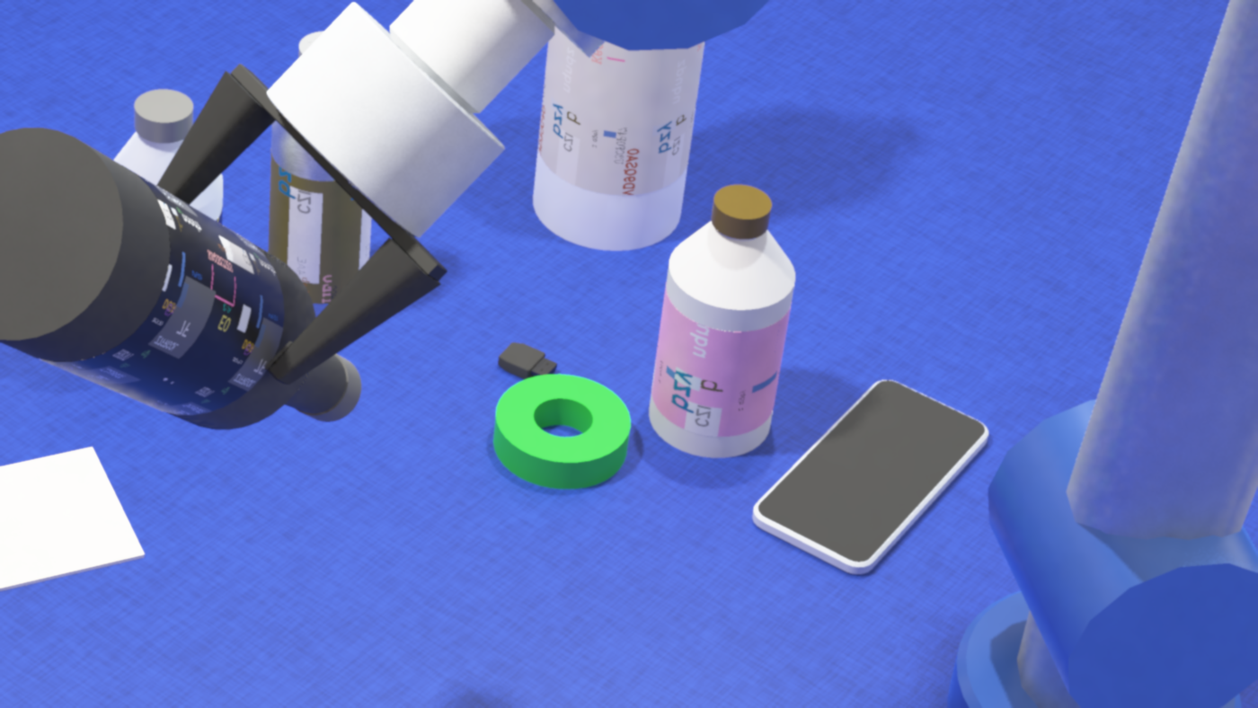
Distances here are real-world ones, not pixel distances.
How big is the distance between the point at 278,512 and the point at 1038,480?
39.7cm

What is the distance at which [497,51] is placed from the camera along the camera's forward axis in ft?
3.77

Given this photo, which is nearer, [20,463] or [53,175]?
[53,175]

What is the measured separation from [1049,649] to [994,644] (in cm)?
8.1

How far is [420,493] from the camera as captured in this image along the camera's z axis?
1551 millimetres

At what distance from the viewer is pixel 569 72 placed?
1669 mm

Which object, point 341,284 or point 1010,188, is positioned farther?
point 1010,188

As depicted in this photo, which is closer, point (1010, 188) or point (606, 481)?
point (606, 481)

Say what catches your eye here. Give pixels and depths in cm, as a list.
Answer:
- bottle [722, 331]: 154.2 cm
- plug [526, 361]: 163.1 cm

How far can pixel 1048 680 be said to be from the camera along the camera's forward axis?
141.2 centimetres

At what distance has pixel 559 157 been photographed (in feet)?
5.60

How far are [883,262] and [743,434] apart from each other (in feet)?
0.67

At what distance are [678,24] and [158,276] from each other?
0.758 feet

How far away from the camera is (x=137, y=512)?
151.9 centimetres

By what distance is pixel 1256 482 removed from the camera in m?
1.34

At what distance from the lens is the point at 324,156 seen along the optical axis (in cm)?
113.1

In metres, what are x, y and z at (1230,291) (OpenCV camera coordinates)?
(0.253, -0.026, 1.251)

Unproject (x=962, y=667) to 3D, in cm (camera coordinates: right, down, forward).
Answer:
(16.2, 15.2, 144.4)
